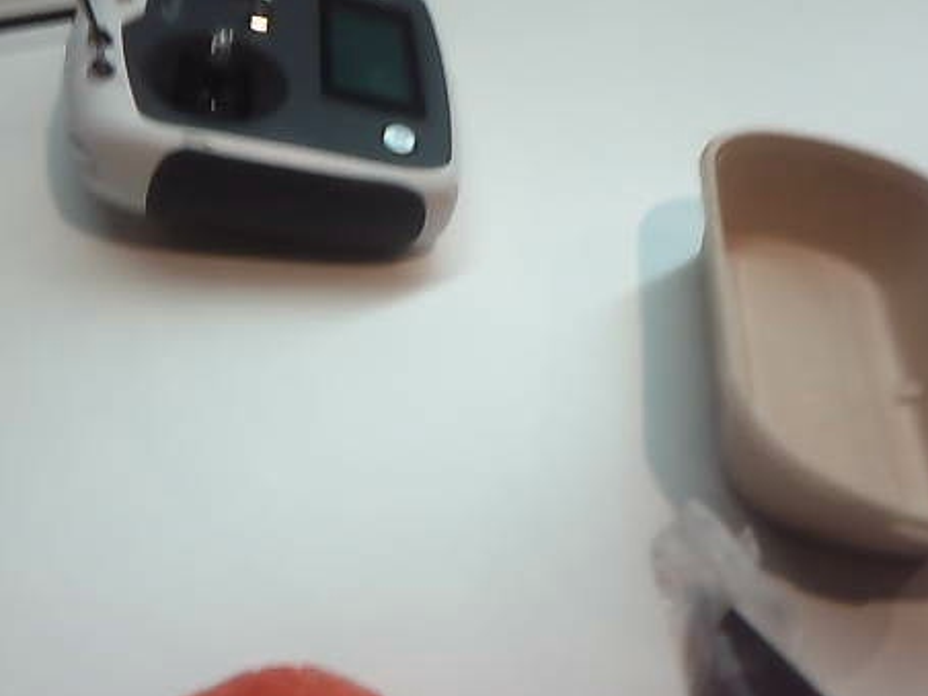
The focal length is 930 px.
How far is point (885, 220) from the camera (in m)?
0.397
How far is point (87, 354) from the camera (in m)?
0.311
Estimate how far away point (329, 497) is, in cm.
28.7
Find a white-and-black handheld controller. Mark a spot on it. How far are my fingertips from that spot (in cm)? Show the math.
Where the fingertips would meet: pixel (318, 618), depth: about 9.5 cm
White-and-black handheld controller: pixel (257, 87), depth: about 34.9 cm
Forward = object depth - fingertip depth = 34.9 - 9.5 = 25.4 cm
Right of the fingertips: about -4.8 cm
Down from the fingertips: about -9.7 cm
Straight-line distance = sqrt(forward^2 + right^2 + down^2) = sqrt(25.4^2 + (-4.8)^2 + (-9.7)^2) = 27.6 cm
